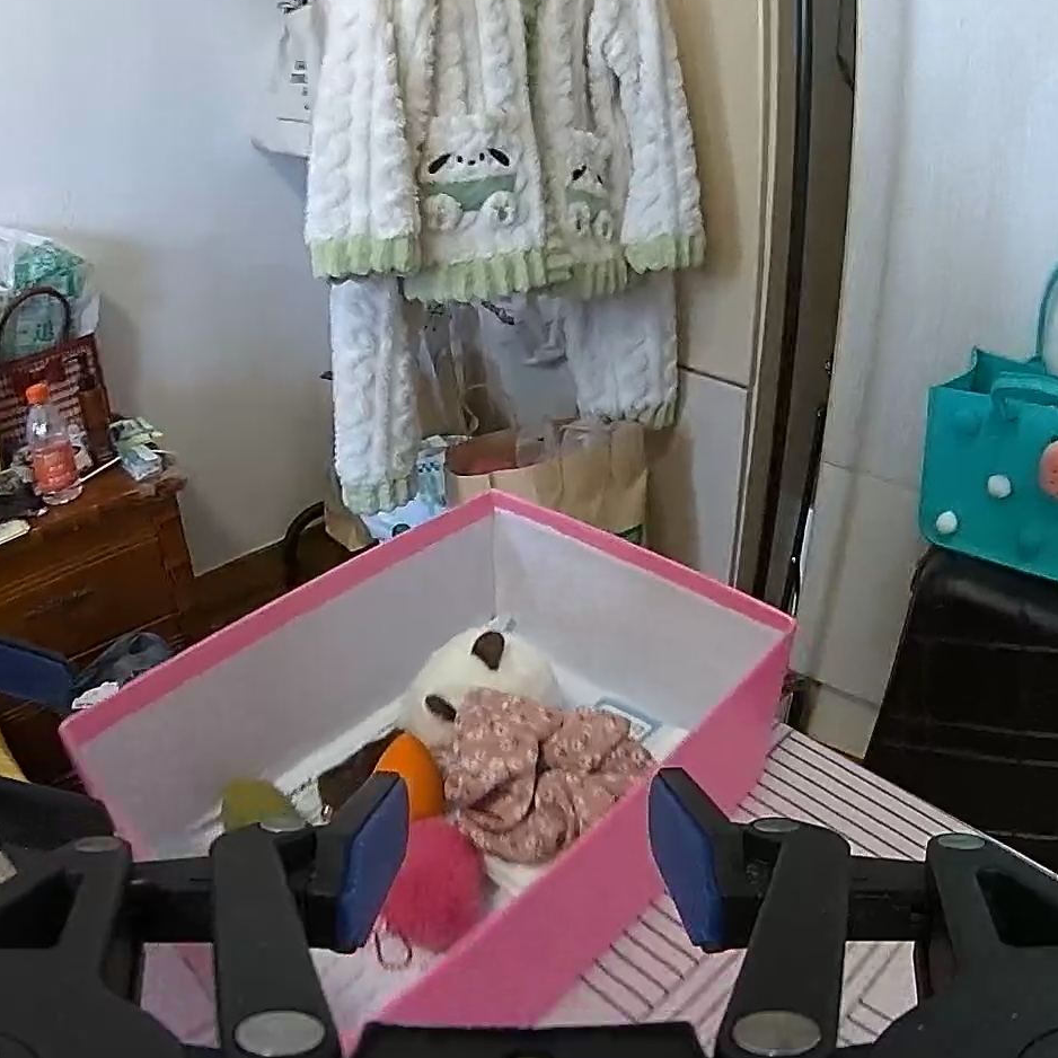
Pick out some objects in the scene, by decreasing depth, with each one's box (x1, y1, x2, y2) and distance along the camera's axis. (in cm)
- brown paper bag: [446, 422, 647, 545], 129.3 cm
- pink storage box: [61, 492, 794, 1042], 45.0 cm
- white plush toy: [400, 627, 561, 750], 42.9 cm
- pink scrunchie: [437, 689, 652, 864], 37.4 cm
- pink fluffy pompom: [381, 818, 485, 952], 35.3 cm

